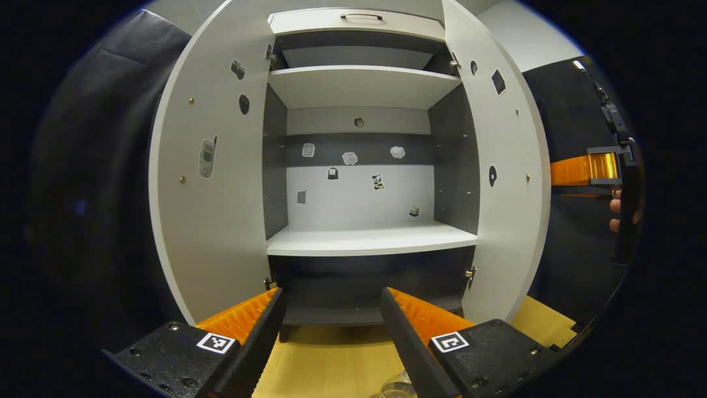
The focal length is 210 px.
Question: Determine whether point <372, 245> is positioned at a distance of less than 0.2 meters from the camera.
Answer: no

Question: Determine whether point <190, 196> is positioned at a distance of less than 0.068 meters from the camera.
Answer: no

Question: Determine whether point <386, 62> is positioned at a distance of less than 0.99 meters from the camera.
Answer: yes

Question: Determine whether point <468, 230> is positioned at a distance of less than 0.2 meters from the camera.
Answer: no

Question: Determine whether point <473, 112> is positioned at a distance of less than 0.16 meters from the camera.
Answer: no

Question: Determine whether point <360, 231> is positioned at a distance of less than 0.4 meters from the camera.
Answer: no

